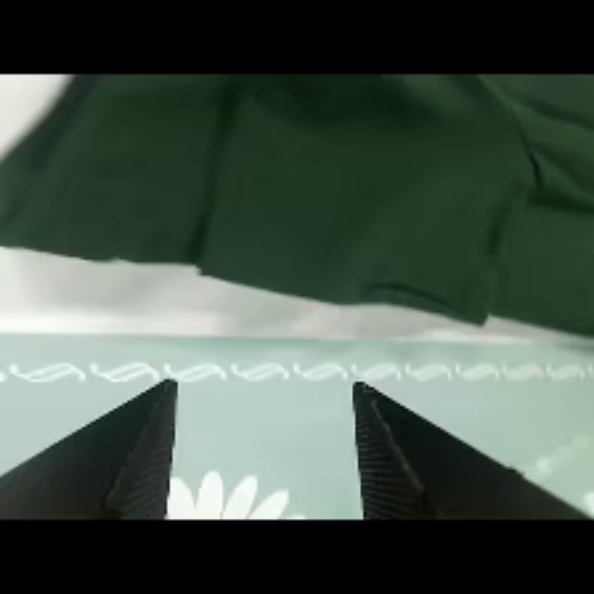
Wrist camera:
Input: Identify whichever of the spot at (319, 133) and the spot at (568, 282) lies farther from the camera.
Output: the spot at (568, 282)
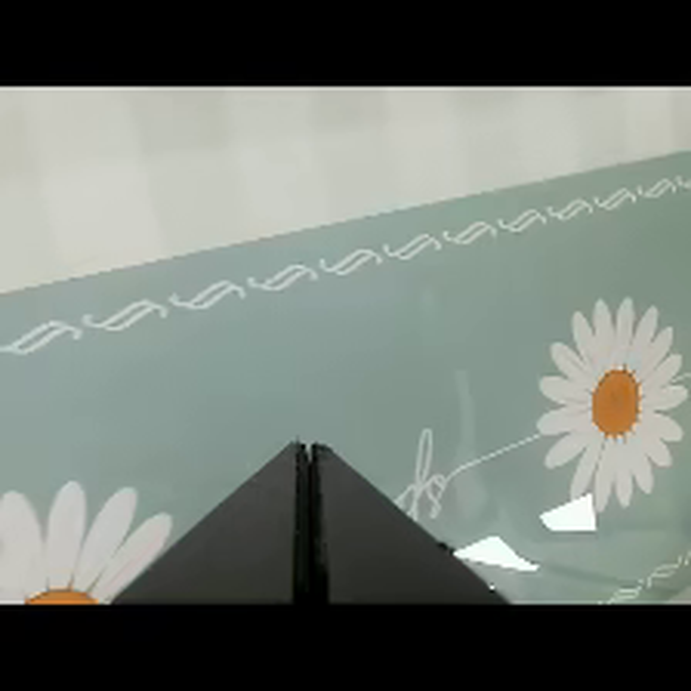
Input: Identify whichever of the spot at (516, 461) and the spot at (319, 439) lies farther from the camera.
Output: the spot at (516, 461)
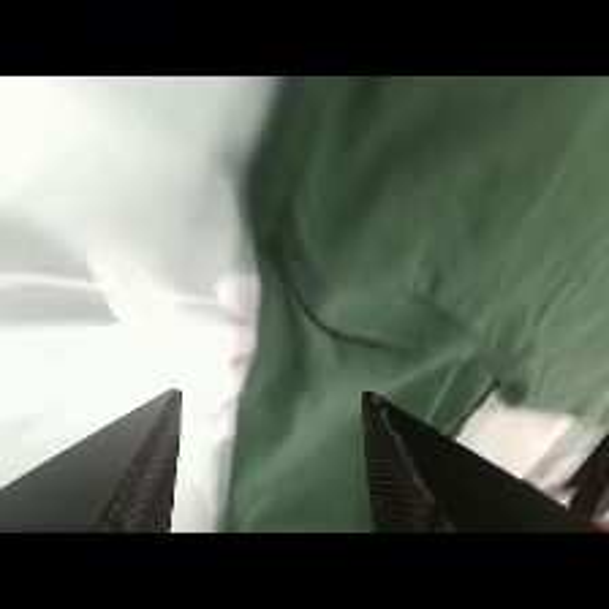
Input: Identify whichever of the spot at (490, 194) and the spot at (493, 289) lies farther from the camera.
Output: the spot at (493, 289)
